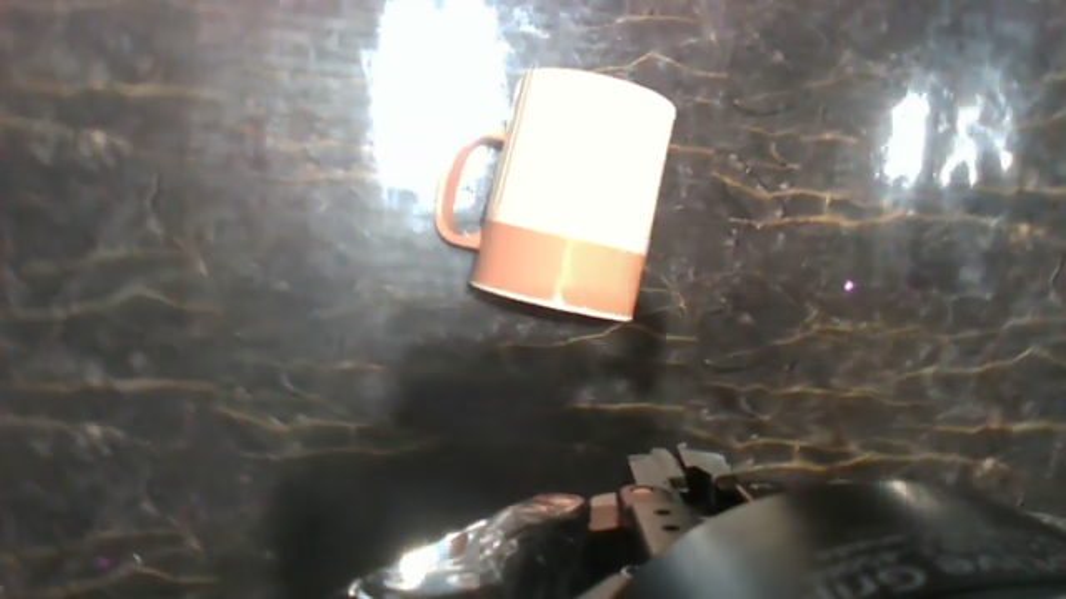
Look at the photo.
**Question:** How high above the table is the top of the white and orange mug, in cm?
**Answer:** about 7.6 centimeters

